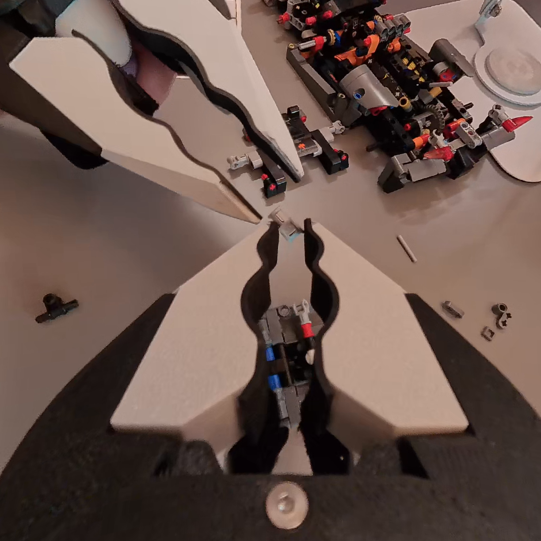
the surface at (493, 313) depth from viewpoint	10.1 inches
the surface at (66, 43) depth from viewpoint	5.1 inches
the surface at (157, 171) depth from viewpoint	5.5 inches
